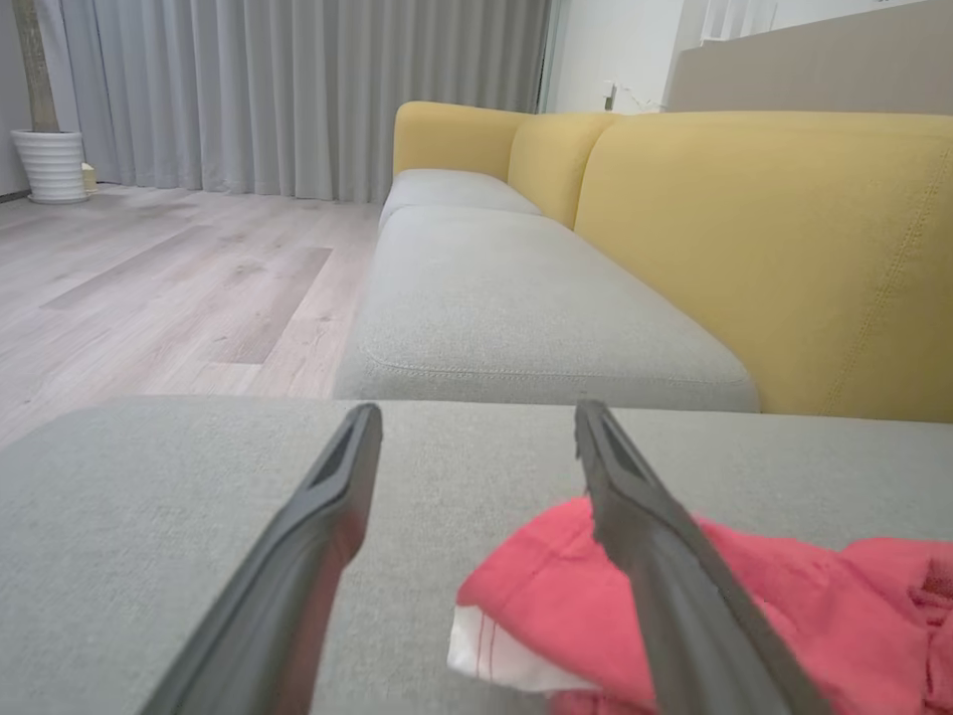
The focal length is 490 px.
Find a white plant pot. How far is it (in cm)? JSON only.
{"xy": [50, 164], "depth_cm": 257.3}
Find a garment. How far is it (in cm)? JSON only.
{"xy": [886, 603], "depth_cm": 20.1}
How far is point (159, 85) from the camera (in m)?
3.12
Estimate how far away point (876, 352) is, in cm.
59.4
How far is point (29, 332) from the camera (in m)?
1.28
